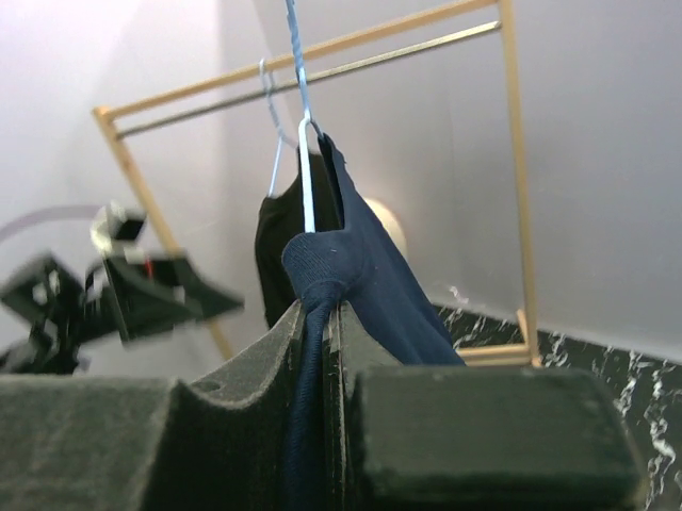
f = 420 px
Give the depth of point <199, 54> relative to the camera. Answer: Roughly 0.851 metres.
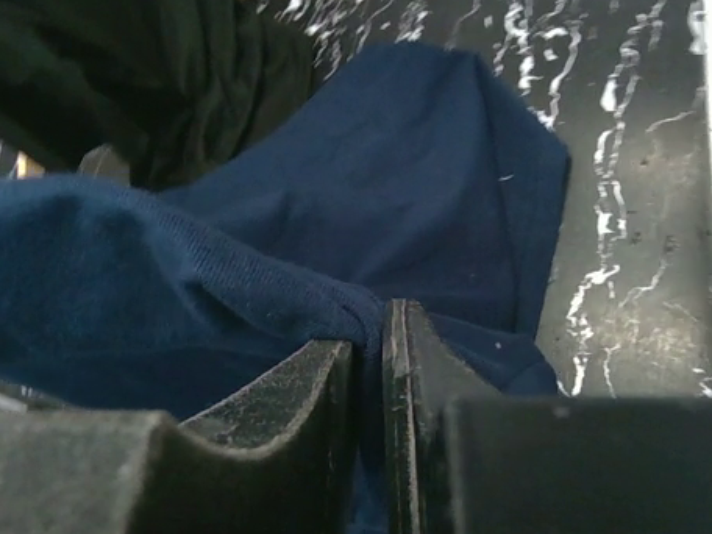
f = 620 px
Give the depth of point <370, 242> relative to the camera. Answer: Roughly 0.416 metres.
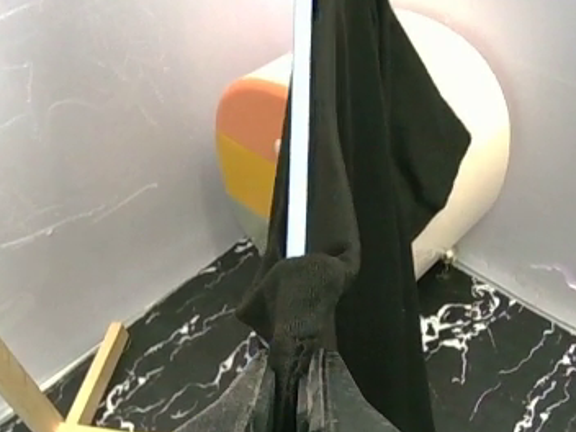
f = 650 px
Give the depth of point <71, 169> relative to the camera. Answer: Roughly 0.591 metres.
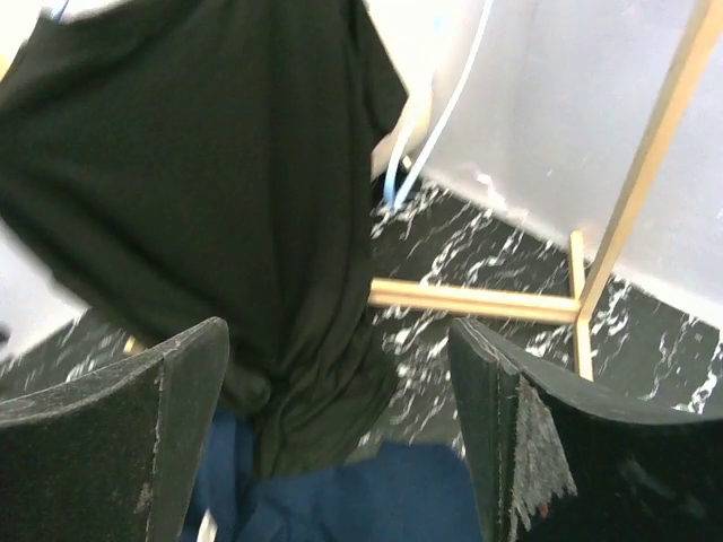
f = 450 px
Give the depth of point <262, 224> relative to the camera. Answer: Roughly 0.417 metres.
